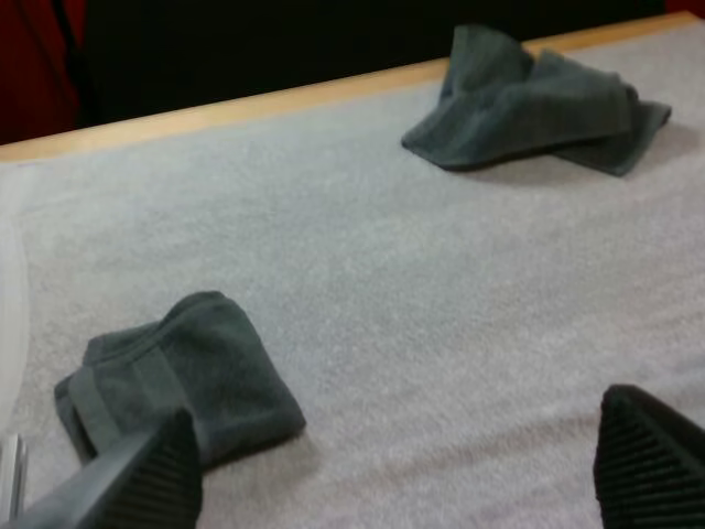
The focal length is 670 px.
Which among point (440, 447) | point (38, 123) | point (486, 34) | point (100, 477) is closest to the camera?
point (100, 477)

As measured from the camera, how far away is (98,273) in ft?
2.035

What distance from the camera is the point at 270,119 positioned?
2.647 feet

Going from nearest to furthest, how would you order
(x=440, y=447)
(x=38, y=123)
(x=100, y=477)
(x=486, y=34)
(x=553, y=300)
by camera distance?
(x=100, y=477) < (x=440, y=447) < (x=553, y=300) < (x=486, y=34) < (x=38, y=123)

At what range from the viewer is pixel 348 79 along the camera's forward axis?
0.872 m

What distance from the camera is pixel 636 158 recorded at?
688 millimetres

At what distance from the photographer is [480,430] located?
47.3 centimetres

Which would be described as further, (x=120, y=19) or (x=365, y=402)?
(x=120, y=19)

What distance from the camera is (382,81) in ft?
2.829

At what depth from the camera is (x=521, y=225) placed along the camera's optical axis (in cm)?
63.3

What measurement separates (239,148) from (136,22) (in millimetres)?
621

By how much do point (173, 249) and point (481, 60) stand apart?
422mm

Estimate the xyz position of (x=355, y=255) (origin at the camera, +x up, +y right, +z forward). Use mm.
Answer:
(20, -11, 618)

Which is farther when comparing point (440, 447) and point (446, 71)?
point (446, 71)

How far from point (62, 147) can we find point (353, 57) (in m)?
0.548

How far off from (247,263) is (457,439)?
0.855ft

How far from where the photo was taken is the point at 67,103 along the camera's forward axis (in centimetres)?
120.7

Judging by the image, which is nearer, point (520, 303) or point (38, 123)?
point (520, 303)

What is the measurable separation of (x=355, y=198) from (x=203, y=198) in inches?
6.23

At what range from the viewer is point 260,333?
554 millimetres

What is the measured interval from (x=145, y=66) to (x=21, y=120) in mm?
223

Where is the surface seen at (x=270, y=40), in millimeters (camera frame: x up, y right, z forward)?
(420, -172, 1197)

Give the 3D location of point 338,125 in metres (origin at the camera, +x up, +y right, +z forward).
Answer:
(0.178, -0.033, 0.787)
